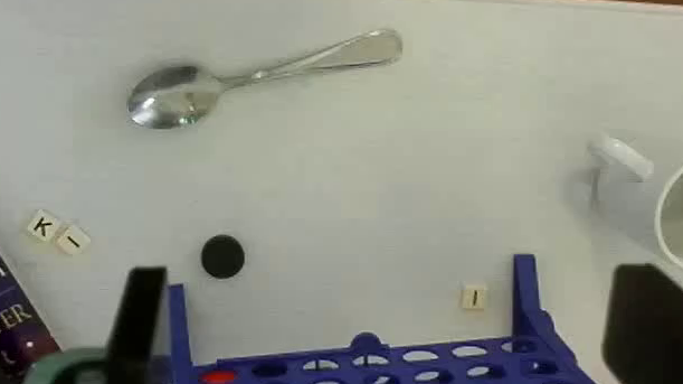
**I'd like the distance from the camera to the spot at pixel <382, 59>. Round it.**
~58 cm

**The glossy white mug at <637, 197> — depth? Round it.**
~58 cm

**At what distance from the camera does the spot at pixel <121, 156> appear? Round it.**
~57 cm

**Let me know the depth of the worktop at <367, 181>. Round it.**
~61 cm

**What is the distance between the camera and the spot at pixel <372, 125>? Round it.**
~60 cm

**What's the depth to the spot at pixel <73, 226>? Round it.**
~57 cm

